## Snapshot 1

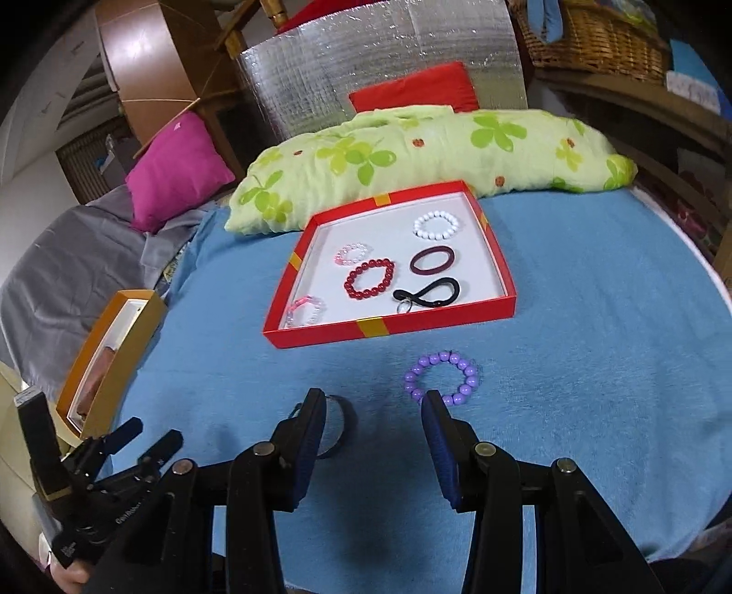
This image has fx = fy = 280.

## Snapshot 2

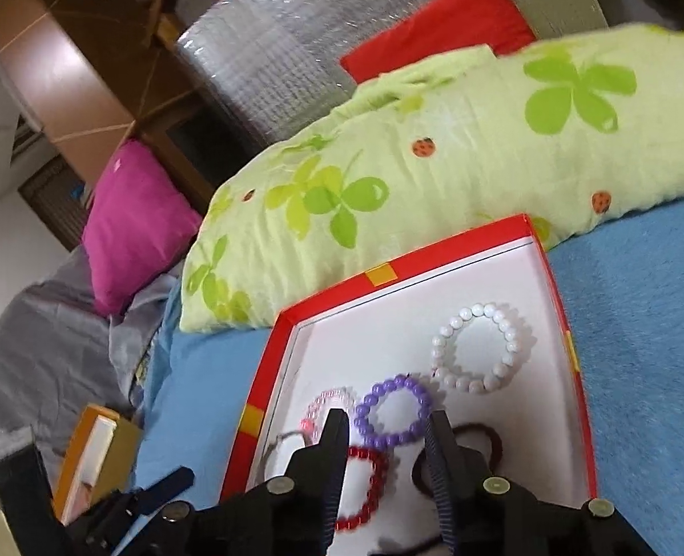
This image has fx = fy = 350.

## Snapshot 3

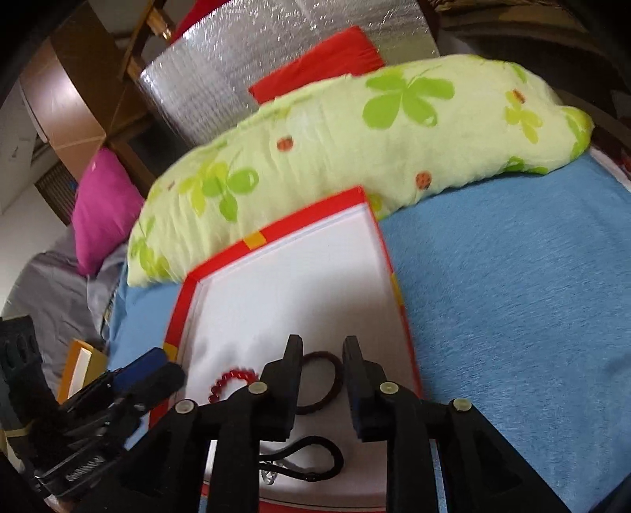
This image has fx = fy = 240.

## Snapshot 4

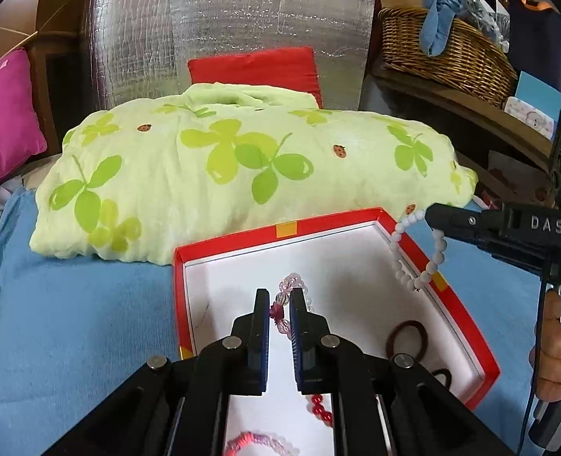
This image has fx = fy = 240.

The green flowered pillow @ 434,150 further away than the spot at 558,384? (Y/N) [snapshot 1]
Y
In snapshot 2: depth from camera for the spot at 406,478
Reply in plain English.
That's 18 cm.
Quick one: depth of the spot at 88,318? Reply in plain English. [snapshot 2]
The camera is 71 cm from the spot at 88,318.
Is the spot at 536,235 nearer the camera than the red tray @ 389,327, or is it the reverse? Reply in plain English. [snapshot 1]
The red tray @ 389,327.
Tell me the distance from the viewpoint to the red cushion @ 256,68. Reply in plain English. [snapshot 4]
63 cm.
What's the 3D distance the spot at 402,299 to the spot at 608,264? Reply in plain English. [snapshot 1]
It's about 27 cm.
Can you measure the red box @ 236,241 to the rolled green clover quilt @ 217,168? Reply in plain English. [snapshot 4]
Best guess: 8 cm.
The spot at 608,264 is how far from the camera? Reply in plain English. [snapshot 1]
Roughly 25 cm from the viewpoint.
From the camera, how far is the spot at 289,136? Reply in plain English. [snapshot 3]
The depth is 23 cm.
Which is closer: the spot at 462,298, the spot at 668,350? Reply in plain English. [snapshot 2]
The spot at 668,350 is closest.
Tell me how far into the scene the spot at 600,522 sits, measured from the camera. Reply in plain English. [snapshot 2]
Approximately 5 cm.
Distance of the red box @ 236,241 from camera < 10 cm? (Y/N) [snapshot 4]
N
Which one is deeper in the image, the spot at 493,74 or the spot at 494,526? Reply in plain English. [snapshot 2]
The spot at 493,74.
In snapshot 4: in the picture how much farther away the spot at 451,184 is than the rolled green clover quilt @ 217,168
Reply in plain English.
Roughly 10 cm.
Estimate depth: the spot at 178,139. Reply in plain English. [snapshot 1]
Around 61 cm.
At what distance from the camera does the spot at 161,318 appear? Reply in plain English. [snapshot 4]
Roughly 21 cm.
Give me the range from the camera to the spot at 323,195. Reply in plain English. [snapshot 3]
Roughly 24 cm from the viewpoint.
